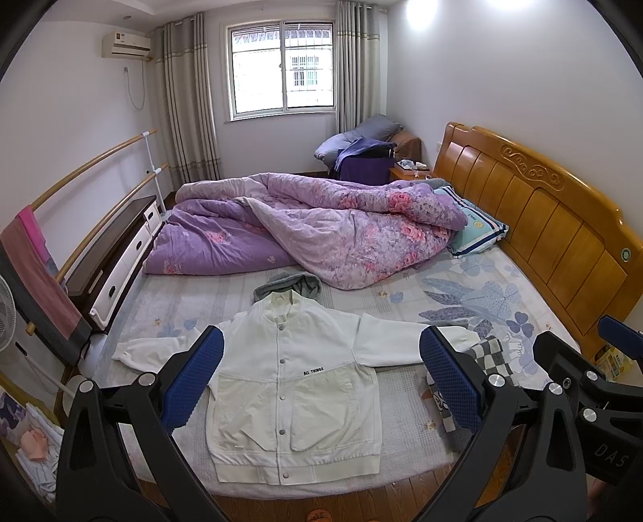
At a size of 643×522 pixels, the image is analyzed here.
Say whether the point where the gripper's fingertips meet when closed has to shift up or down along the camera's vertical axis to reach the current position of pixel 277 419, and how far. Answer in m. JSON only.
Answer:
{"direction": "down", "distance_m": 0.408}

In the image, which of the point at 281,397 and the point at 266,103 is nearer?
the point at 281,397

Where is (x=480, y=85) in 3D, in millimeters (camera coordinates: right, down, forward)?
(1129, -1232, 1183)

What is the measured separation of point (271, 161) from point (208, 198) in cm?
209.3

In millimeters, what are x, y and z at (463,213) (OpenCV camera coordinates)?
(688, -214, 1074)

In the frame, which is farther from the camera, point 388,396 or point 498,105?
point 498,105

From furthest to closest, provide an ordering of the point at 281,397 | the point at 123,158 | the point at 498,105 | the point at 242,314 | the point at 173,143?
the point at 173,143, the point at 123,158, the point at 498,105, the point at 242,314, the point at 281,397

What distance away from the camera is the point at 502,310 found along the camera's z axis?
84.6 centimetres

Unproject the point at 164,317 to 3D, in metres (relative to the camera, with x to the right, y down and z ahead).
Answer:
(-0.682, 0.264, 0.870)

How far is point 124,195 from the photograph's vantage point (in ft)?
6.897

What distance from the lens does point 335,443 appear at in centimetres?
50.1

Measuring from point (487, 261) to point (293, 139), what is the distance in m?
2.958

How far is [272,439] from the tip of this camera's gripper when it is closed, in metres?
0.603

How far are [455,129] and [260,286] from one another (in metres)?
1.816

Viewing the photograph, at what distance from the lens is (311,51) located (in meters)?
2.527

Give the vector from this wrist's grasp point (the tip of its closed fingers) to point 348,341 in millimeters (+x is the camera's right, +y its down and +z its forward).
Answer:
(76, 241, 626)

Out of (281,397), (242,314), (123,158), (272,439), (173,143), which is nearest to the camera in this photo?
(272,439)

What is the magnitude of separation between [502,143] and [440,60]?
3.712 ft

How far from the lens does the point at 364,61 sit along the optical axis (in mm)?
2472

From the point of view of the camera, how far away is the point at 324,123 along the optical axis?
3089 mm

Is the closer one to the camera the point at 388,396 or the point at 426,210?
the point at 388,396

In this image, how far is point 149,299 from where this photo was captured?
947mm

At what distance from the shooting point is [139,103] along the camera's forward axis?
2115 mm

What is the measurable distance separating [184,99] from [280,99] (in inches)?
54.55

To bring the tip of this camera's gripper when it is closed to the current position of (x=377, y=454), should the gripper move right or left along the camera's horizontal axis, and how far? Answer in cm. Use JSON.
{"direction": "right", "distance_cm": 13.9}

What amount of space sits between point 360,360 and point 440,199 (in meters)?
0.824

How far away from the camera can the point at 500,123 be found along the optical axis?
1145mm
